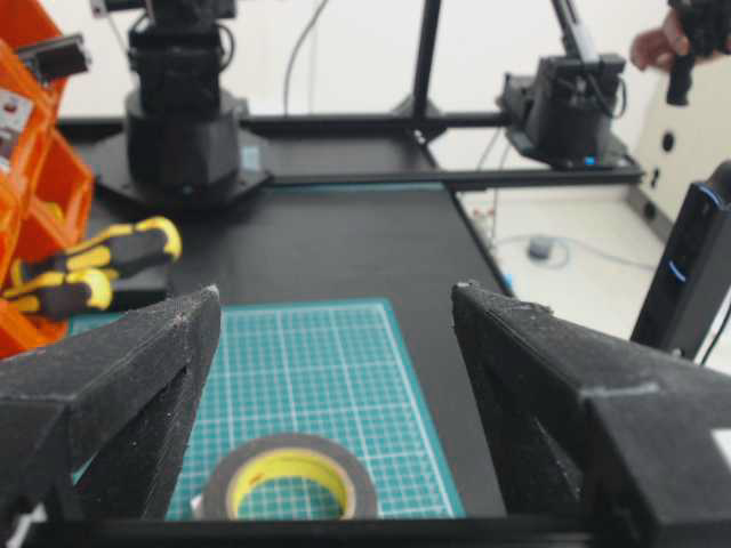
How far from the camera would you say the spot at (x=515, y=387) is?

It's roughly 12 cm from the lens.

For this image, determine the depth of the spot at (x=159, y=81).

Roughly 76 cm.

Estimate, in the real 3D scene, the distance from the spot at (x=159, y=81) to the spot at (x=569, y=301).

roughly 141 cm

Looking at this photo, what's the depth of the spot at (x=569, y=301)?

191 cm from the camera.

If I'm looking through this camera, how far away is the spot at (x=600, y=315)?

Around 187 cm.

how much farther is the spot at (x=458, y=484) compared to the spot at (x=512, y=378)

41 cm.

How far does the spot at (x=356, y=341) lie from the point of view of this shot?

It's 65 cm away.

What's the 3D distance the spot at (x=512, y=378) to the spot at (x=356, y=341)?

approx 53 cm

